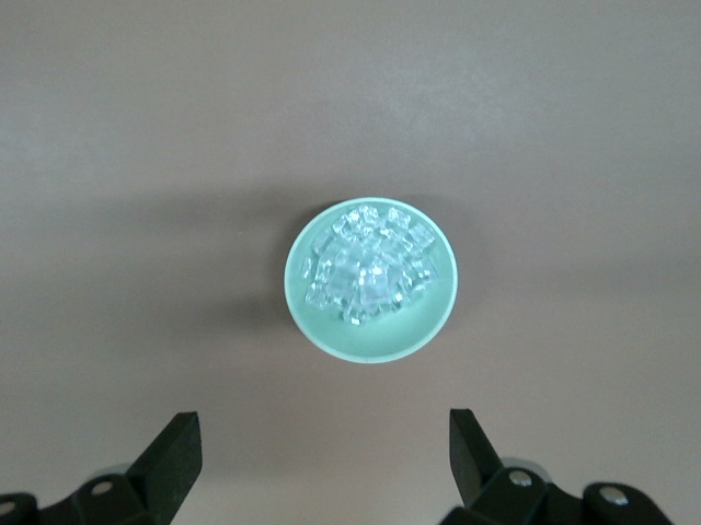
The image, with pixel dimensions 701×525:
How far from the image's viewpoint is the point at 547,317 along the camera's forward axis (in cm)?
39.5

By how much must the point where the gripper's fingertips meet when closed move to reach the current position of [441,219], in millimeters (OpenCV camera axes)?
(89, -99, 208)

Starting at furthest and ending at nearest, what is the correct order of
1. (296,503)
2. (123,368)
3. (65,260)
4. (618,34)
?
(296,503) > (123,368) > (65,260) > (618,34)

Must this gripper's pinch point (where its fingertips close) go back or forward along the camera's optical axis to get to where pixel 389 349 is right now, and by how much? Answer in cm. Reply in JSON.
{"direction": "forward", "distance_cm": 19.1}

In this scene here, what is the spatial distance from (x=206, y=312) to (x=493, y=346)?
27.2 centimetres

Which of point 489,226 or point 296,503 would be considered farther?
point 296,503

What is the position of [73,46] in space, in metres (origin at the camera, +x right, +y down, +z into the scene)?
(-0.223, -0.174, 0.335)

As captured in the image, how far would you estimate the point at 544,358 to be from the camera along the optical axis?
0.406 meters

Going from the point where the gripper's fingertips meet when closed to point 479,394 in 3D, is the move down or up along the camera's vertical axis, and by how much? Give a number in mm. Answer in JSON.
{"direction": "down", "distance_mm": 69}

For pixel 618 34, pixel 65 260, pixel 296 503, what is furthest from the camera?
pixel 296 503

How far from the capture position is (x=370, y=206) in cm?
33.1

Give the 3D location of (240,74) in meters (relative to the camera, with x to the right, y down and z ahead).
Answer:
(-0.091, -0.154, 0.341)

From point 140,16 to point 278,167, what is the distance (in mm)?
156

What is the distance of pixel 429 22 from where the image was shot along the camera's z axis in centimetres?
33.1

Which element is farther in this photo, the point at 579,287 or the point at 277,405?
the point at 277,405

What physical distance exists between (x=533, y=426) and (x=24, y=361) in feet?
1.662

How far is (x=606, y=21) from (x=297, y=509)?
21.20 inches

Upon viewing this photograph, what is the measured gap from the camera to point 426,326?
1.146 feet

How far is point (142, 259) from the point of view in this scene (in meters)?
0.381

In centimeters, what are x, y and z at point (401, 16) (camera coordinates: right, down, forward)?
(3.8, -19.4, 33.0)

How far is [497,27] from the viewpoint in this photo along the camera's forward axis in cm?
33.2

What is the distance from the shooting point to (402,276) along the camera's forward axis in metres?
0.356

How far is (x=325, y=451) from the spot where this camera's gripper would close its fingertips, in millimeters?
301

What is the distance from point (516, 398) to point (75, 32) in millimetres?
504

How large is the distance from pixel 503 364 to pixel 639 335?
0.430ft

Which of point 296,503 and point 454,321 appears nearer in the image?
point 454,321

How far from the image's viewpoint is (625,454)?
0.435 metres
